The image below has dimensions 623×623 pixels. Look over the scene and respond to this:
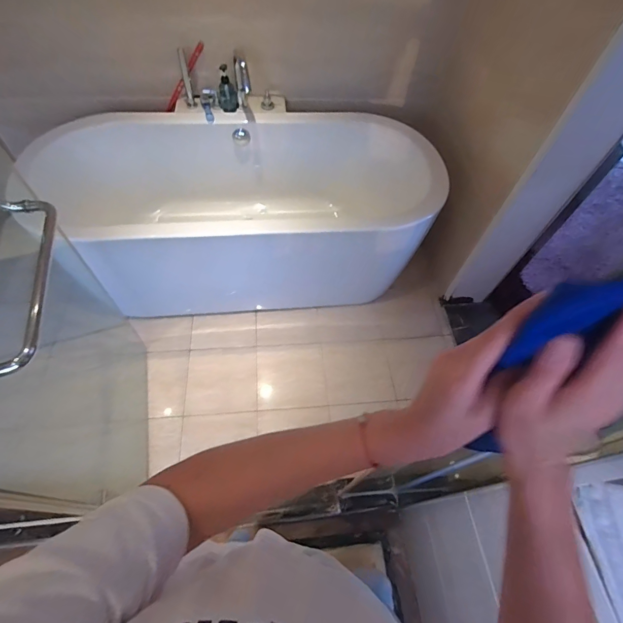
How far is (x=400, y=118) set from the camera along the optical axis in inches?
68.99

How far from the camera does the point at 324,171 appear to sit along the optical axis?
1.63 m

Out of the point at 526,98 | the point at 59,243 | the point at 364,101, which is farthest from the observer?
the point at 364,101

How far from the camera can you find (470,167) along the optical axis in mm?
1515

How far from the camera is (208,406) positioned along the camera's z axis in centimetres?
146.2

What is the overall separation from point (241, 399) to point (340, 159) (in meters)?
1.13

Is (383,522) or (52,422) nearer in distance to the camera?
(383,522)

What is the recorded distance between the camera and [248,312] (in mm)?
1684

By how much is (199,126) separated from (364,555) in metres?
1.72

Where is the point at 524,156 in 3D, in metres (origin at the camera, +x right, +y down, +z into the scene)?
(0.764, -0.557, 1.286)

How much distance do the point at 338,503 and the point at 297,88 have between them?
1.69m

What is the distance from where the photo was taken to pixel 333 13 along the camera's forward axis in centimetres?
139.5

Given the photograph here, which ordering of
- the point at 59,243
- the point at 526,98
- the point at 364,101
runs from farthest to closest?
the point at 364,101 → the point at 526,98 → the point at 59,243

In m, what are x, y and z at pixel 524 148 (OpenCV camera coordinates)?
(0.761, -0.581, 1.283)

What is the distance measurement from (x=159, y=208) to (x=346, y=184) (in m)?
0.87

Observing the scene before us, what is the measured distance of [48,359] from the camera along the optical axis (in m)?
1.52

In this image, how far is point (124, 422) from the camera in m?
1.41

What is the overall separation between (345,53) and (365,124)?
1.020 feet

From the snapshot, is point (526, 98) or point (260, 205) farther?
point (260, 205)

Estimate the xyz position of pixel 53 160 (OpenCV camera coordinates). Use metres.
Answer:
(-0.945, -0.553, 1.314)

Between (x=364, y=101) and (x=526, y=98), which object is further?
(x=364, y=101)

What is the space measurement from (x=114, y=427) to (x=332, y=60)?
1.74 m

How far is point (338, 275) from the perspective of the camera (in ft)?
4.94
